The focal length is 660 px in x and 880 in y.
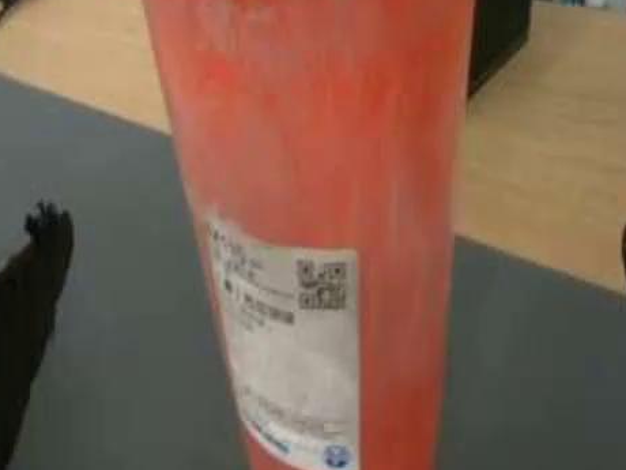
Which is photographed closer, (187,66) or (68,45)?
(187,66)

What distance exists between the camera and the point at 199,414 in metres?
0.291

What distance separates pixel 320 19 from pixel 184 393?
8.21 inches

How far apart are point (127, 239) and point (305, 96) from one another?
0.277 metres

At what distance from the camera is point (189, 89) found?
0.446ft

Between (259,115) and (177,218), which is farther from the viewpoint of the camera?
(177,218)

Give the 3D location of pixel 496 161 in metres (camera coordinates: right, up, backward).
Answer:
(0.108, 0.033, -0.397)

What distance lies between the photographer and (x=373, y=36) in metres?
0.122

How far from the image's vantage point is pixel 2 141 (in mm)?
477

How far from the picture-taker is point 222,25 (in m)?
0.123

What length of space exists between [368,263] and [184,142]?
4.6 centimetres

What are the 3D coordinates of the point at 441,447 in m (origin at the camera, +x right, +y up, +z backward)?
(0.051, -0.063, -0.266)

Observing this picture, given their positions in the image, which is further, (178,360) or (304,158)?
(178,360)

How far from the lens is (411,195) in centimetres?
14.5

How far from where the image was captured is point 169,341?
32.3 cm

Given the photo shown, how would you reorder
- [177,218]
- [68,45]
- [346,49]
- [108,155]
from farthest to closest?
1. [68,45]
2. [108,155]
3. [177,218]
4. [346,49]

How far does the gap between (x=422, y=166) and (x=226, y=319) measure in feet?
0.197

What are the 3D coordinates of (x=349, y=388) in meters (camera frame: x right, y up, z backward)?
(0.009, -0.028, -0.164)

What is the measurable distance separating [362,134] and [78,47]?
1.674 feet

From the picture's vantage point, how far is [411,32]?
4.95 inches

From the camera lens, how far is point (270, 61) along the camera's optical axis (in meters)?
0.124

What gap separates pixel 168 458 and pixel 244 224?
0.157m

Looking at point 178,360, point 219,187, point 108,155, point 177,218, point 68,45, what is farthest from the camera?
point 68,45
